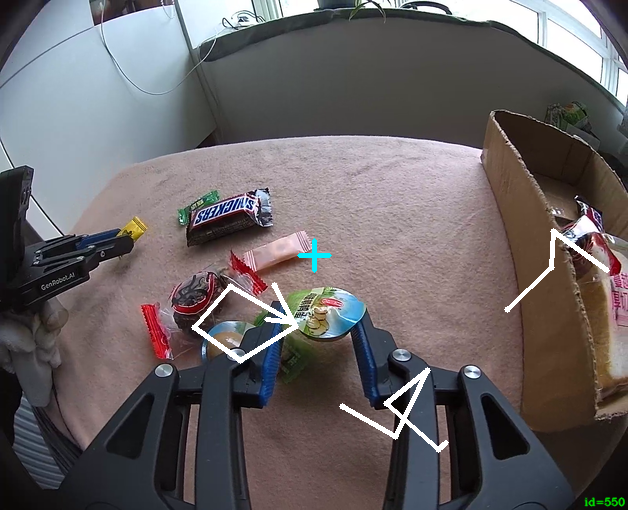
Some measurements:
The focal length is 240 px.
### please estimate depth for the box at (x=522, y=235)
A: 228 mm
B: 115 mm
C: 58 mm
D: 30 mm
B

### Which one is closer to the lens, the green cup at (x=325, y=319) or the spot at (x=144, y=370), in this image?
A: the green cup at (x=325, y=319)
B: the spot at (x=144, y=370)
A

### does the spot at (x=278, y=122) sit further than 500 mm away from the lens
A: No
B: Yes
B

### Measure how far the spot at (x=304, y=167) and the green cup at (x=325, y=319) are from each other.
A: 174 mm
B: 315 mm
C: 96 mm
A

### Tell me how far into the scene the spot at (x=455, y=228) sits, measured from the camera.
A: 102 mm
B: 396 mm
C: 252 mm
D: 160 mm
D

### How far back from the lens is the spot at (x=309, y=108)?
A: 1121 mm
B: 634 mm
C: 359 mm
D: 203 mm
B

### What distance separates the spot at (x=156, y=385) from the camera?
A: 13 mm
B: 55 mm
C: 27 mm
B

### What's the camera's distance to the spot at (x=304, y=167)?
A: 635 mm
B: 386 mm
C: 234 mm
C

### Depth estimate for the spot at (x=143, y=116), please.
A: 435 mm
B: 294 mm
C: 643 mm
A

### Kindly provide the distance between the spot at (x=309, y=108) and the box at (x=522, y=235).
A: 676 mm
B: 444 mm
A

